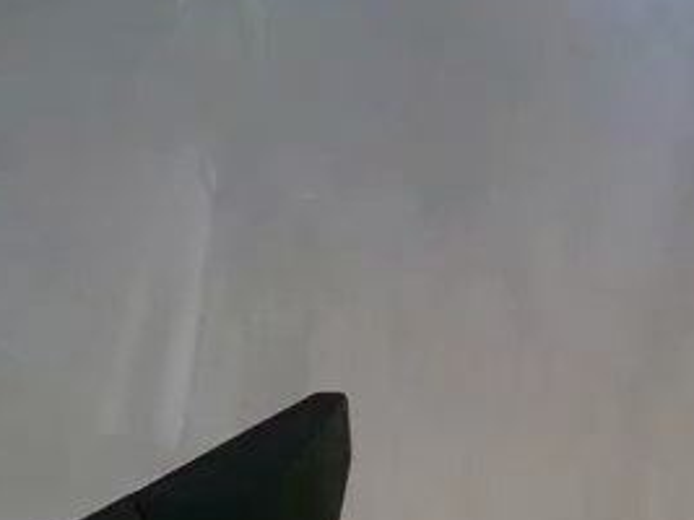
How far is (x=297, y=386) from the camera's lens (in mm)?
188

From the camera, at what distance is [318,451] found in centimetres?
9.6

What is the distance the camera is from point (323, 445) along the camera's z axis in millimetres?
97

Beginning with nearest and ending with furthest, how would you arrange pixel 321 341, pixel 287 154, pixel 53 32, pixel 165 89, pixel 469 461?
pixel 469 461 → pixel 321 341 → pixel 287 154 → pixel 165 89 → pixel 53 32

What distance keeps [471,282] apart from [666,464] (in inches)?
2.52

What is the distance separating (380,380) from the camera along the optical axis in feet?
0.611

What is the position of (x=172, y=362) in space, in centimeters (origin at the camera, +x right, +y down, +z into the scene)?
(-3.8, 2.3, 19.6)

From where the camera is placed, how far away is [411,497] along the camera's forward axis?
0.546ft

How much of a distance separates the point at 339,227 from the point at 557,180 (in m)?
0.060

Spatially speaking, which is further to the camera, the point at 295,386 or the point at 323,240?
the point at 323,240

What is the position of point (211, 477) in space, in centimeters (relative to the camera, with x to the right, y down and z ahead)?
(-1.2, 2.1, 8.2)

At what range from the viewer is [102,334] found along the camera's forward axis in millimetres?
205

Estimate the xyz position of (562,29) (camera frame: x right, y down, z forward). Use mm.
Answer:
(71, -76, 272)

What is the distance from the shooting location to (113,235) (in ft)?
0.745

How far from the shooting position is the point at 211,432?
0.599 feet

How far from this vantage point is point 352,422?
7.10 inches

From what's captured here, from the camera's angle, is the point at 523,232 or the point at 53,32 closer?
the point at 523,232

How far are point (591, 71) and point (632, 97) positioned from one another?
1.8 centimetres

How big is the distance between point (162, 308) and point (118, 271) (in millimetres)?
18

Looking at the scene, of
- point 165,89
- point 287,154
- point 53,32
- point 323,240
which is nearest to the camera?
point 323,240

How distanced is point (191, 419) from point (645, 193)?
0.127 meters

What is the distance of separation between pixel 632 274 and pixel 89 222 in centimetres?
13.9

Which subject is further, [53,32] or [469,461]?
[53,32]
